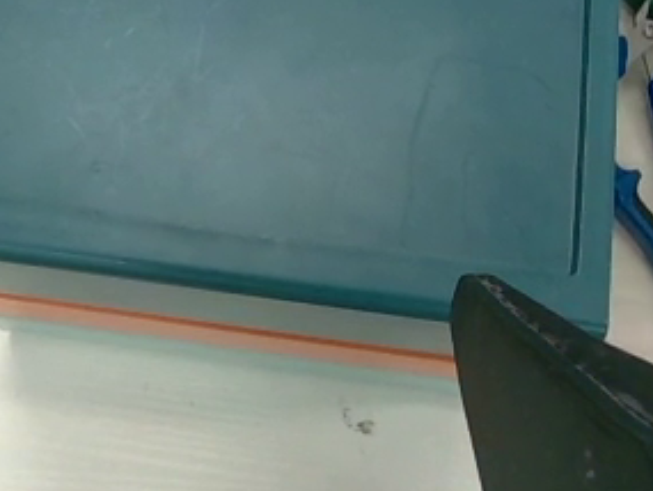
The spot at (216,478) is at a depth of 432 millimeters.
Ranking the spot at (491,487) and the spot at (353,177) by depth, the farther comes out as the spot at (353,177).
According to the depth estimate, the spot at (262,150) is 225 millimeters from the camera.
